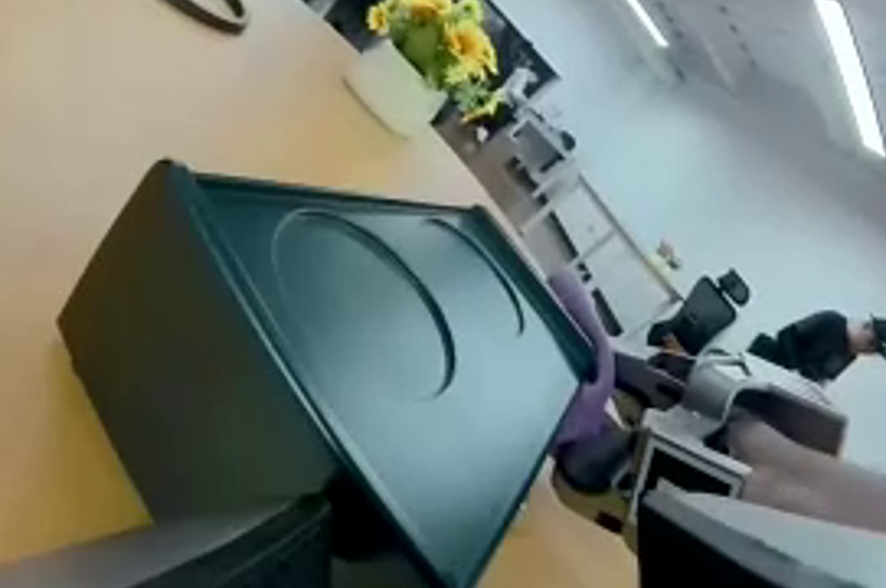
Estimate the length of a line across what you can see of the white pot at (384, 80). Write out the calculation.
Real span ≈ 12.6 cm
Edges: (357, 57), (429, 124)
Span in the image = √((429 − 357)² + (124 − 57)²) = 98 px
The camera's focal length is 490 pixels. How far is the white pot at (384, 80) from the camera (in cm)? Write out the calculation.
Depth = focal length × real span ÷ span in the image = 490 × 12.6 ÷ 98 = 63.0 cm
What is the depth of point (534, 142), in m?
5.168
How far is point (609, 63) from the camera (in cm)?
511.8
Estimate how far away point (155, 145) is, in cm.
24.2
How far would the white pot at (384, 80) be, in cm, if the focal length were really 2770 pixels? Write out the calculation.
Depth = focal length × real span ÷ span in the image = 2770 × 12.6 ÷ 98 = 356.1 cm
